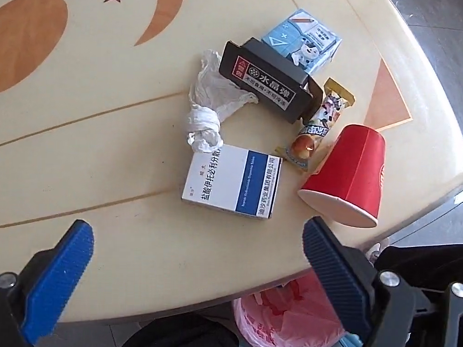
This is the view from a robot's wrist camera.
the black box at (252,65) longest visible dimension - 11.2 cm
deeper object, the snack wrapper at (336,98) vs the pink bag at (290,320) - the pink bag
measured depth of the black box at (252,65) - 26.9 cm
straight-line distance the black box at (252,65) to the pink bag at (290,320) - 54.6 cm
